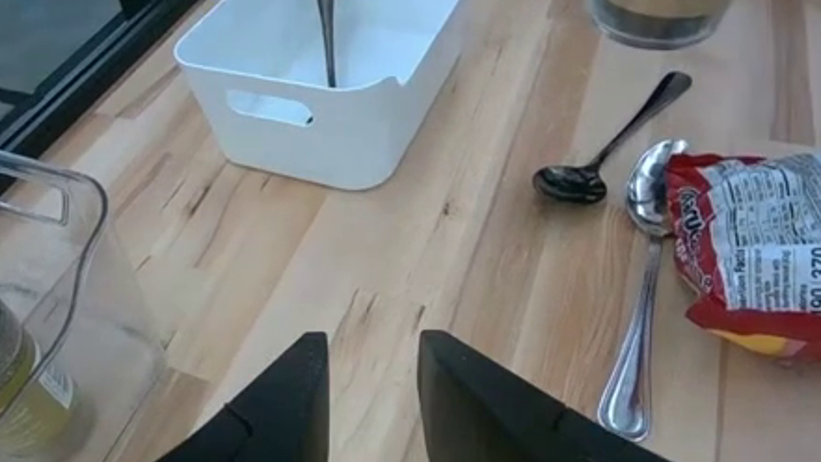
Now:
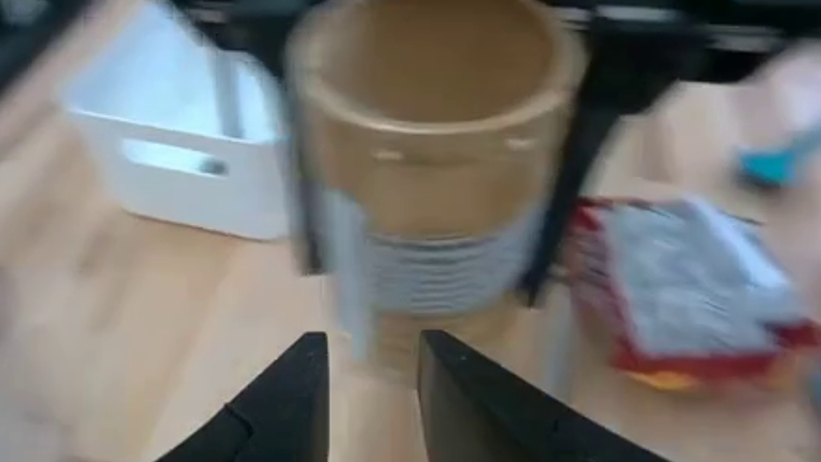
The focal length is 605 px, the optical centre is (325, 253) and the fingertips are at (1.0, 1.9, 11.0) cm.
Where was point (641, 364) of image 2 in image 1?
[733, 324]
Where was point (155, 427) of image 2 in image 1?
[238, 352]
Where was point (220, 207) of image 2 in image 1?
[312, 157]
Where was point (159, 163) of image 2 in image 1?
[259, 113]
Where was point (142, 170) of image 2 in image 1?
[244, 120]
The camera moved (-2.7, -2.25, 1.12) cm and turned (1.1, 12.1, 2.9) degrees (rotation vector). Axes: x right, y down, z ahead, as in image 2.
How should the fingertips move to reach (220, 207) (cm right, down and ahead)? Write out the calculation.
Same point in image 1: (312, 157)
Lens distortion: small
Corrected for the turn = (312, 157) rotated by (-1.1, -12.1, -2.9) degrees = (177, 170)
Parallax in x = 177 − 220 = -43 px
Pixels from centre = 177 − 325 = -148 px
Depth = (focal length × move right − pixels from centre × move ahead) ÷ parallax = (605 × (-2.7) − (-148) × 1.12) ÷ (-43) = (-1633.5 − (-165.76)) ÷ (-43) = -1467.74 ÷ (-43) = 34.1 cm
Right of the camera = (x − centre x) × depth ÷ focal length = (220 − 325) × 34.1 ÷ 605 = -5.9 cm
Down from the camera = (y − centre y) × depth ÷ focal length = (207 − 253) × 34.1 ÷ 605 = -2.6 cm
Offset = (right, down, depth) − fingertips = (-5.9, -2.6, 34.1) − (1.0, 1.9, 11.0) = (-6.9, -4.5, 23.1) cm
Is that point where the fingertips would close? no
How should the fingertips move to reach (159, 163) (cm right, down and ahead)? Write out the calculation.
Same point in image 1: (259, 113)
Lens distortion: small
Corrected for the turn = (259, 113) rotated by (-1.1, -12.1, -2.9) degrees = (118, 126)
Parallax in x = 118 − 159 = -41 px
Pixels from centre = 118 − 325 = -207 px
Depth = (focal length × move right − pixels from centre × move ahead) ÷ parallax = (605 × (-2.7) − (-207) × 1.12) ÷ (-41) = (-1633.5 − (-231.84)) ÷ (-41) = -1401.66 ÷ (-41) = 34.2 cm
Right of the camera = (x − centre x) × depth ÷ focal length = (159 − 325) × 34.2 ÷ 605 = -9.4 cm
Down from the camera = (y − centre y) × depth ÷ focal length = (163 − 253) × 34.2 ÷ 605 = -5.1 cm
Offset = (right, down, depth) − fingertips = (-9.4, -5.1, 34.2) − (1.0, 1.9, 11.0) = (-10.4, -7.0, 23.2) cm
Is that point where the fingertips would close? no
